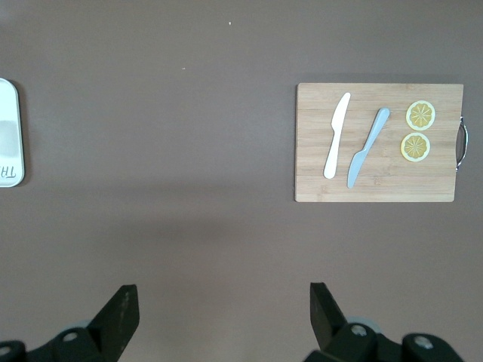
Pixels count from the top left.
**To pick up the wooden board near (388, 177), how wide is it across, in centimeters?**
Around 32.3 centimeters

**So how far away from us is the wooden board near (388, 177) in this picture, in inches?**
Around 23.4 inches

